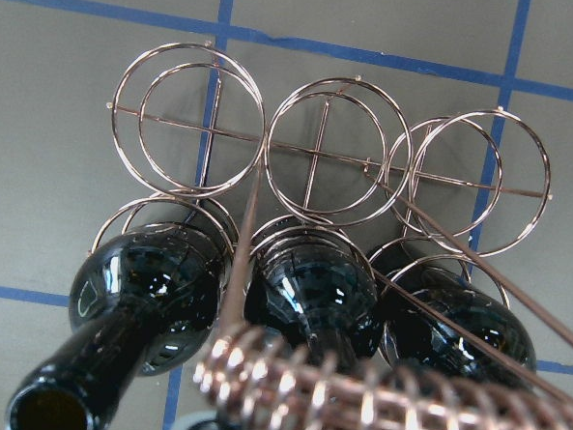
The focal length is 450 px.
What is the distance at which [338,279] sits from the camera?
7.79 inches

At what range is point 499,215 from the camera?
382 millimetres

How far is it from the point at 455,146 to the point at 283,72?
0.510ft

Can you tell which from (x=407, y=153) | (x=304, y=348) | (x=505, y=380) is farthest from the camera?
(x=407, y=153)

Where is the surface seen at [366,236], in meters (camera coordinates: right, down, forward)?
(0.068, 0.018, 0.380)

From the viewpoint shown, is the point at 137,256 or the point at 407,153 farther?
the point at 407,153

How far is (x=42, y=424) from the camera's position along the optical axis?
12.7cm

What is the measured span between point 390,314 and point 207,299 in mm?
114

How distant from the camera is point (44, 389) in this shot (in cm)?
12.4

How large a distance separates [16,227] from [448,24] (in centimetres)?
38.9

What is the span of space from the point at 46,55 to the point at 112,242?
21.8 cm

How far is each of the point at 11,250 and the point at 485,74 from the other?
0.42 meters

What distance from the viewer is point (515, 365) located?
7.89 inches

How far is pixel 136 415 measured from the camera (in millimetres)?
400

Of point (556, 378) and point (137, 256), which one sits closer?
point (137, 256)

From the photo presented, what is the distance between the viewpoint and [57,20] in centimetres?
34.8

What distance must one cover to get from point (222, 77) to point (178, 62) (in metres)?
0.04

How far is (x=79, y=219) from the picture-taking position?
37.2cm

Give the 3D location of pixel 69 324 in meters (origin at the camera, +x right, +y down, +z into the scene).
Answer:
(-0.186, 0.094, 0.385)

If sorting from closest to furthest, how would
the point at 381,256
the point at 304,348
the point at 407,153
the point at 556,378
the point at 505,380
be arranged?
1. the point at 304,348
2. the point at 505,380
3. the point at 381,256
4. the point at 407,153
5. the point at 556,378

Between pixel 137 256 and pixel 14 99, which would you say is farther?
pixel 14 99

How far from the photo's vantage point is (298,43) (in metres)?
0.35

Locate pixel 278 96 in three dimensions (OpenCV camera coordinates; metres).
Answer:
(-0.006, -0.096, 0.361)
